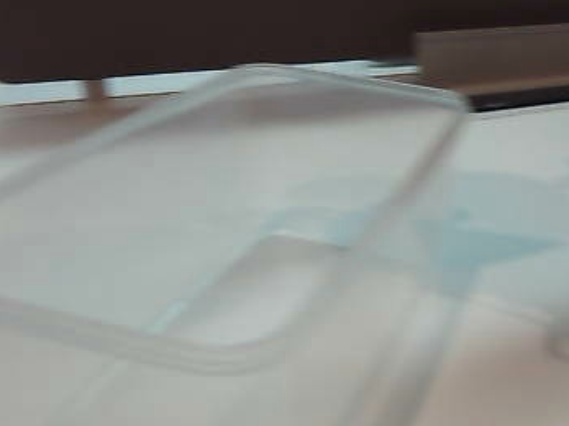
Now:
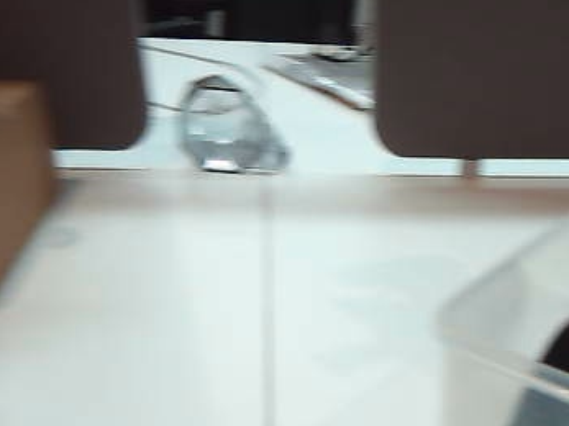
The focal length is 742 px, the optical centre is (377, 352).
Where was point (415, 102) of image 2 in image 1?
[3, 19]
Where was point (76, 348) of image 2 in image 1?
out of view
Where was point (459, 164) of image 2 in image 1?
[82, 86]
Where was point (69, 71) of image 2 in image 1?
out of view
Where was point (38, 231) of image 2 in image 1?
out of view
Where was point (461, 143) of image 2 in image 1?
[72, 62]
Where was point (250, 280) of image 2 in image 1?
out of view
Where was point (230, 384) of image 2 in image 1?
out of view
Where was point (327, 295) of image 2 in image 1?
out of view
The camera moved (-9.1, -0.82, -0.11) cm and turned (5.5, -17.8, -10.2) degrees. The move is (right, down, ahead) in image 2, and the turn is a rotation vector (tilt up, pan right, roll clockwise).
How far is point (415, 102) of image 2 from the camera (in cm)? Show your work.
Match in image 1: (3, 19)
Lens distortion: small
Corrected for the turn = (3, 19) rotated by (-5.5, 17.8, 10.2) degrees = (317, 91)
Disparity in x = 317 - 415 = -98 px
Pixels from centre = 317 - 377 = -60 px
Depth = (focal length · move right - pixels from centre · move ahead) / disparity = (742 · (-9.1) - (-60) · (-0.11)) / (-98) = (-6752.2 - 6.6) / (-98) = -6758.8 / (-98) = 69.0 cm
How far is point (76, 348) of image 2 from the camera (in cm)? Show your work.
Match in image 1: out of view, so can't triangulate
Estimated depth ≈ 44.2 cm
